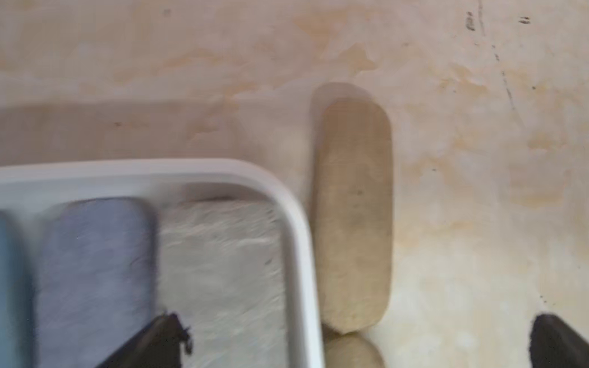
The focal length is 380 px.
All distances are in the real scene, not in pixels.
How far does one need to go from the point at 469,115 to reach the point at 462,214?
0.09 metres

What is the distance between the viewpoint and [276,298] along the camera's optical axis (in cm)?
22.7

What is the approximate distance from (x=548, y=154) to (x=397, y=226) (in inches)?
7.34

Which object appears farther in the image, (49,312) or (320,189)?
(320,189)

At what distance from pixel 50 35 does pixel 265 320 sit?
0.824 feet

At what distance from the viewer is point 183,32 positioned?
0.32m

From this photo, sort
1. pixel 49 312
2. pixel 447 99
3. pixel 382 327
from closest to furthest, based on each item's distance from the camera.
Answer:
1. pixel 49 312
2. pixel 382 327
3. pixel 447 99

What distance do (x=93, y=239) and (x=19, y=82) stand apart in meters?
0.13

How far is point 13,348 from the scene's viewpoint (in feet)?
0.77

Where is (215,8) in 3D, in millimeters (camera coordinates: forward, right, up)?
(323, -68, 143)

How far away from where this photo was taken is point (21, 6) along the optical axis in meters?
0.30

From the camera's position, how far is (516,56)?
0.37 meters

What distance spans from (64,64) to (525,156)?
0.41 meters

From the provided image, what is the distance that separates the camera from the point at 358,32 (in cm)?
34.2

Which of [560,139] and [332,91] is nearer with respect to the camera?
[332,91]

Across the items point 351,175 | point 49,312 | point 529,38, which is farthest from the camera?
point 529,38

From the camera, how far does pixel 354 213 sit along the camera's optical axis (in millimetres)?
270

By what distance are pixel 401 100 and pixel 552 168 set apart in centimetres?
17.3

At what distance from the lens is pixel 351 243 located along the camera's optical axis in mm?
267

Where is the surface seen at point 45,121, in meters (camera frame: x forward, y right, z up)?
(0.289, -0.171, 0.044)

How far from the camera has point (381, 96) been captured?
33.3 cm

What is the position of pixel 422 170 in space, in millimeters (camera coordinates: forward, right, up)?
(328, 115, 11)

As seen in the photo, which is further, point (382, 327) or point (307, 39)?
point (307, 39)
